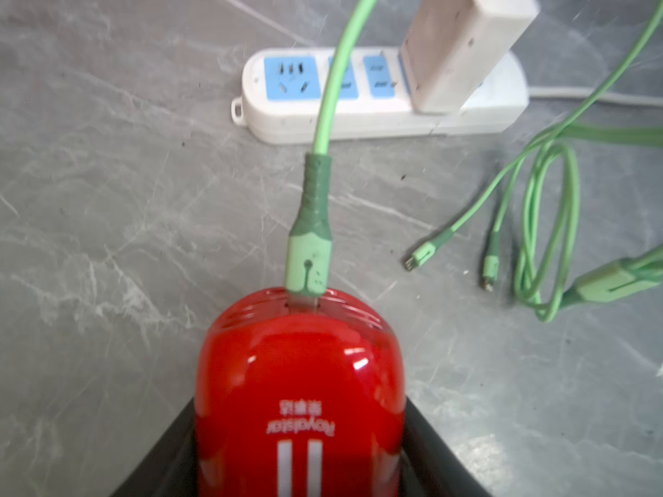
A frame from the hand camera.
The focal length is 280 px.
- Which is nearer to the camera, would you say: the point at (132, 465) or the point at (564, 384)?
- The point at (132, 465)
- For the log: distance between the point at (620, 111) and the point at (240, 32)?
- 315 millimetres
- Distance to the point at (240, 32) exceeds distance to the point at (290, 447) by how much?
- 153 millimetres
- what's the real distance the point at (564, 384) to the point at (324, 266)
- 186 millimetres
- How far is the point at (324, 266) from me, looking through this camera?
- 69 millimetres
